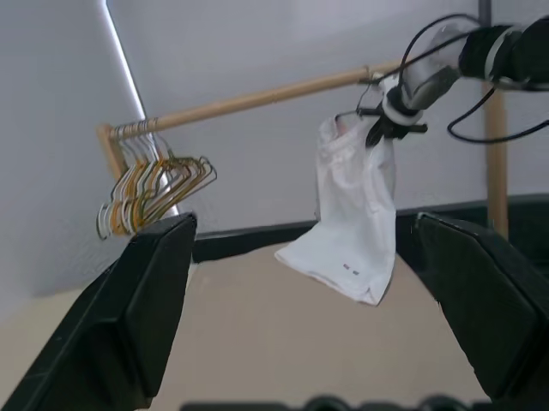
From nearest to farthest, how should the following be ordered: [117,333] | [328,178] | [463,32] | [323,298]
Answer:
[117,333] < [463,32] < [323,298] < [328,178]

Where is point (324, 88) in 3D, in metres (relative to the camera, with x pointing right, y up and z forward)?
(0.093, 0.224, 0.636)

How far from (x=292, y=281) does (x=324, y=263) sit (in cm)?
7.0

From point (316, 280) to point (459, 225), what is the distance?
1.619 feet

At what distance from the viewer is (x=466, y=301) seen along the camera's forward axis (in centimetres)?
8.0

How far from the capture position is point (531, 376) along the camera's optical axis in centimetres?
6.3

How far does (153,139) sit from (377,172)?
1.496ft

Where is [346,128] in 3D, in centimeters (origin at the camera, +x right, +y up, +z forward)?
(13.3, 14.7, 62.6)

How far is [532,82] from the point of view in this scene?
32.7 cm

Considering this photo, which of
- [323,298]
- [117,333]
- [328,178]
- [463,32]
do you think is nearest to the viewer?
[117,333]

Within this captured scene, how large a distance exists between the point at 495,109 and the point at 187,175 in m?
0.662

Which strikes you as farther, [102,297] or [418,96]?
[418,96]

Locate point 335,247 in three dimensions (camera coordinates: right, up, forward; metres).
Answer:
(0.116, -0.079, 0.649)

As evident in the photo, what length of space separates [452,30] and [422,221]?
0.404m

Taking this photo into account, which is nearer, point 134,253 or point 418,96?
point 134,253

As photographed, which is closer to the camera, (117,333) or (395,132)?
(117,333)

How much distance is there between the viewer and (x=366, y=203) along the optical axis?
585 millimetres

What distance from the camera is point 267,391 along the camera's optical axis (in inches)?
14.54

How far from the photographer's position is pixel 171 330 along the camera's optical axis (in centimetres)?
7.9

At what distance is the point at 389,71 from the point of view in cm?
52.7

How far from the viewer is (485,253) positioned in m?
0.072

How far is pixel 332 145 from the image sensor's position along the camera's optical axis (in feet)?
2.041
